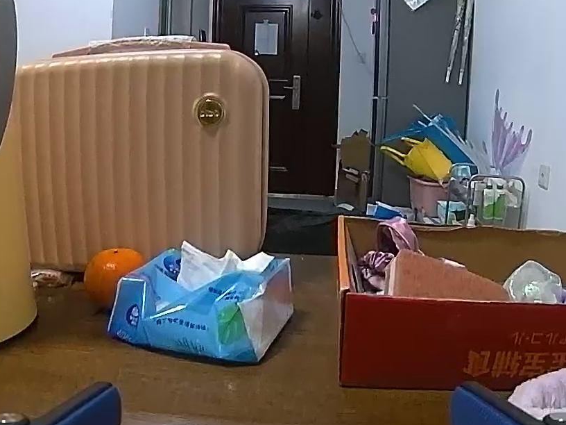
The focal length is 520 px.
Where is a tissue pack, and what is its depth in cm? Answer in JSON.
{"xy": [207, 308], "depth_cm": 38.4}
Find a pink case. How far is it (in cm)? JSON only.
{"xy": [144, 156], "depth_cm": 48.6}
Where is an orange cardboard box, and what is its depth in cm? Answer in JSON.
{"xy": [498, 344], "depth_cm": 33.1}
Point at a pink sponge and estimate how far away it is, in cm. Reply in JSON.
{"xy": [442, 278], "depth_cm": 37.8}
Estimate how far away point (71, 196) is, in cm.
50.0
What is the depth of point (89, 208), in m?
0.50
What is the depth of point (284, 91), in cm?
463.3
